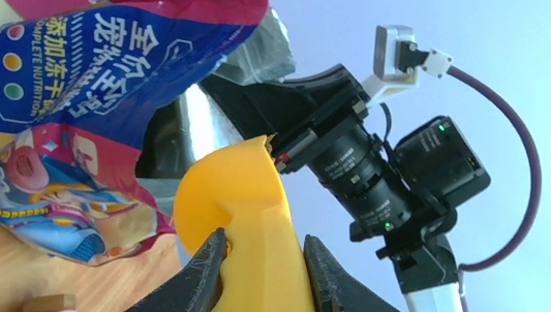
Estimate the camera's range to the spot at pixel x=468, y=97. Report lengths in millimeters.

about 835 millimeters

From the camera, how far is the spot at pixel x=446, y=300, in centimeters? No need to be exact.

about 44 centimeters

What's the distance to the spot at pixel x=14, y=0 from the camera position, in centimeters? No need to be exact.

about 33 centimeters

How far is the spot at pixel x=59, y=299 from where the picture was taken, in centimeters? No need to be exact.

about 42 centimeters

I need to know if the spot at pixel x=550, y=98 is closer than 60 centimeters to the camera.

no

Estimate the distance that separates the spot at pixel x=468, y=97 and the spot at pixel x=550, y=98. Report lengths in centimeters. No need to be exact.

about 15 centimeters

